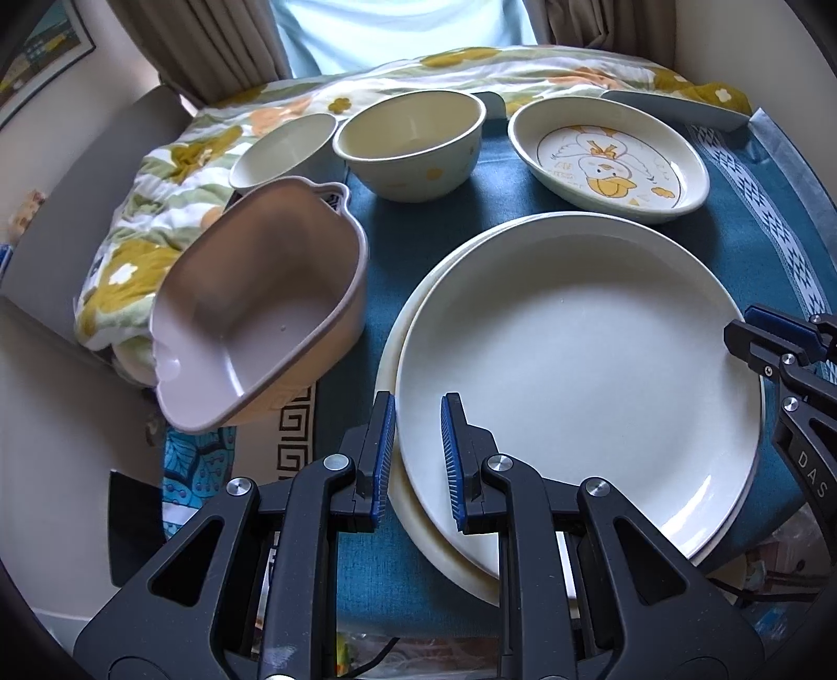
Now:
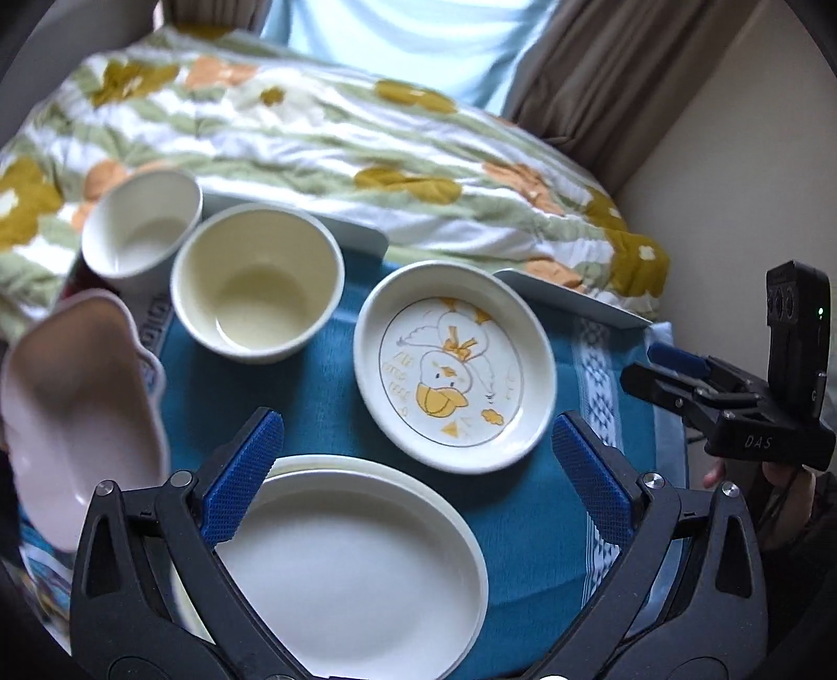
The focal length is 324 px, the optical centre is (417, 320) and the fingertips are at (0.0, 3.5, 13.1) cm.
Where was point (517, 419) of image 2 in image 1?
[685, 192]
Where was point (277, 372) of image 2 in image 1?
[453, 202]
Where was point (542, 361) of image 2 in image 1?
[678, 145]
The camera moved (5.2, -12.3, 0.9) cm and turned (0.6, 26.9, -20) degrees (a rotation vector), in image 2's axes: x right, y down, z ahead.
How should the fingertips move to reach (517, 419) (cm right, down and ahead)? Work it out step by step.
Match in image 1: (685, 192)
Lens distortion: too large to triangulate
Estimated depth ~ 25.5 cm
Right of the camera ~ 8.5 cm
Down from the camera ~ 8.4 cm
Offset = (right, down, depth) - fingertips = (8.5, 8.4, 25.5) - (0.0, 3.5, 13.1) = (8.5, 4.9, 12.4) cm
Between the fingers? no
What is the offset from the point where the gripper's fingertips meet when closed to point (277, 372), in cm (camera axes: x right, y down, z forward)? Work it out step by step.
Match in image 1: (453, 202)
Lens distortion: small
Corrected for the turn = (453, 202) rotated by (-0.6, -26.9, 20) degrees = (339, 195)
Parallax in y = 195 - 372 = -177 px
Pixels from centre = 195 - 320 = -125 px
Depth = (focal length * move down - pixels from centre * move ahead) / parallax = (324 * (-12.3) - (-125) * 0.9) / (-177) = (-3985.2 - (-112.5)) / (-177) = -3872.7 / (-177) = 21.9 cm
Right of the camera ~ -10.3 cm
Down from the camera ~ 3.8 cm
Offset = (right, down, depth) - fingertips = (-10.3, 3.8, 21.9) - (0.0, 3.5, 13.1) = (-10.3, 0.3, 8.8) cm
Between the fingers? no
